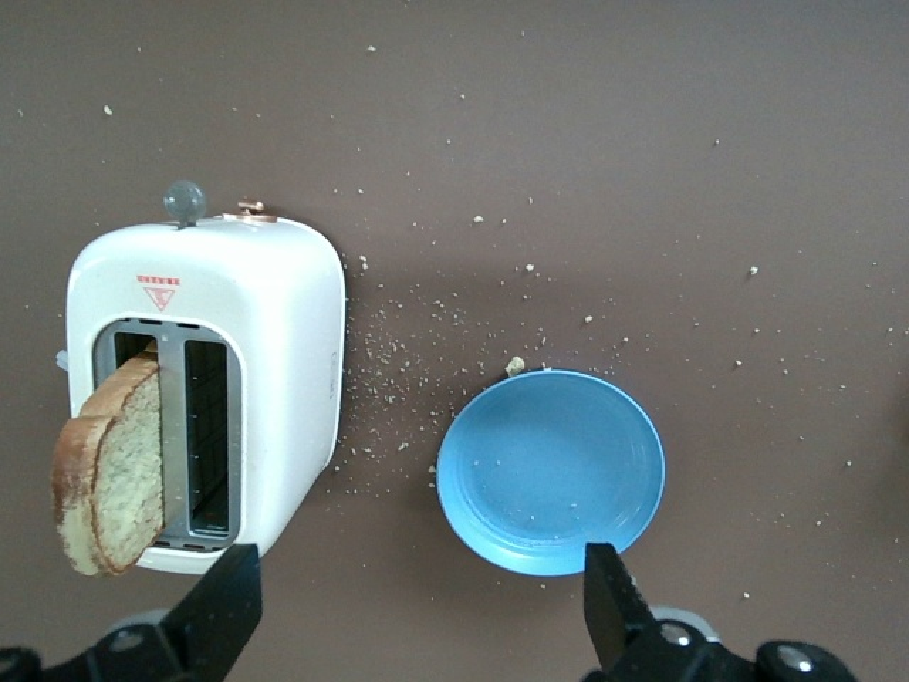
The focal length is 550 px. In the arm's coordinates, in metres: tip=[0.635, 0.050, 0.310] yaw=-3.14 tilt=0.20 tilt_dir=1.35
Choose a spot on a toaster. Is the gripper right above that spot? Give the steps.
Toaster: at (235, 294)
Where the gripper would land: (462, 318)
Error right in the picture ≈ -0.119 m
Error up in the picture ≈ 0.052 m
Picture right, in the arm's axes = (cos(yaw), sin(yaw)) = (cos(-3.14), sin(-3.14)) = (-1.000, -0.002)
Picture up, in the arm's axes = (-sin(yaw), cos(yaw)) = (0.002, -1.000)
Move = error right * picture right + error up * picture up = -0.119 * (-1.000, -0.002) + 0.052 * (0.002, -1.000) = (0.119, -0.052) m
Target = tip + move = (0.635, 0.050) + (0.119, -0.052) = (0.754, -0.002) m
Distance to move = sqrt(0.119^2 + (-0.052)^2) = 0.130 m
Lined up (within 0.02 m)? 0.130 >= 0.02, so no
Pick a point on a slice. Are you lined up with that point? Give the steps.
Slice: at (108, 475)
Where the gripper would land: (462, 318)
Error right in the picture ≈ -0.173 m
Error up in the picture ≈ -0.031 m
Picture right, in the arm's axes = (cos(yaw), sin(yaw)) = (cos(-3.14), sin(-3.14)) = (-1.000, -0.002)
Picture up, in the arm's axes = (-sin(yaw), cos(yaw)) = (0.002, -1.000)
Move = error right * picture right + error up * picture up = -0.173 * (-1.000, -0.002) + (-0.031) * (0.002, -1.000) = (0.173, 0.031) m
Target = tip + move = (0.635, 0.050) + (0.173, 0.031) = (0.808, 0.081) m
Distance to move = sqrt(0.173^2 + 0.031^2) = 0.176 m
Lined up (within 0.02 m)? 0.176 >= 0.02, so no
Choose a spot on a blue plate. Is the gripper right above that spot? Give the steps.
Blue plate: at (554, 465)
Where the gripper would land: (462, 318)
Error right in the picture ≈ 0.081 m
Error up in the picture ≈ -0.133 m
Picture right, in the arm's axes = (cos(yaw), sin(yaw)) = (cos(-3.14), sin(-3.14)) = (-1.000, -0.002)
Picture up, in the arm's axes = (-sin(yaw), cos(yaw)) = (0.002, -1.000)
Move = error right * picture right + error up * picture up = 0.081 * (-1.000, -0.002) + (-0.133) * (0.002, -1.000) = (-0.081, 0.133) m
Target = tip + move = (0.635, 0.050) + (-0.081, 0.133) = (0.554, 0.183) m
Distance to move = sqrt((-0.081)^2 + 0.133^2) = 0.156 m
Lined up (within 0.02 m)? 0.156 >= 0.02, so no
